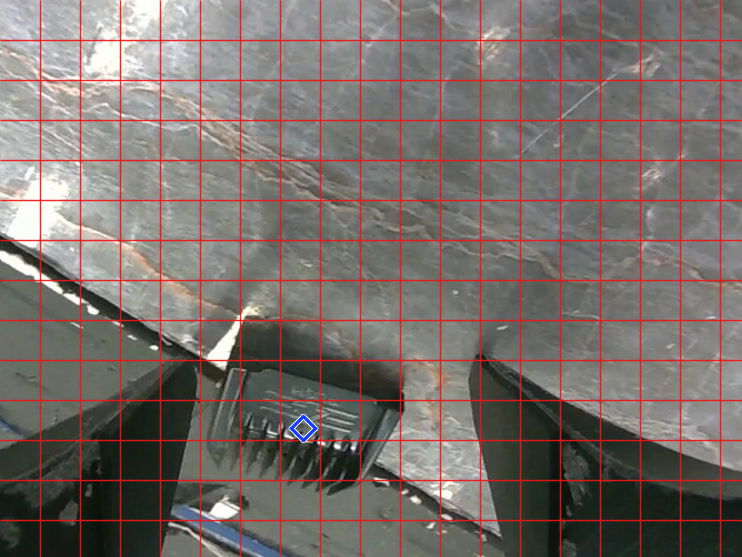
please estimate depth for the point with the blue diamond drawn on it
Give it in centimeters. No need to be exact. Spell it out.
Fifteen centimetres.
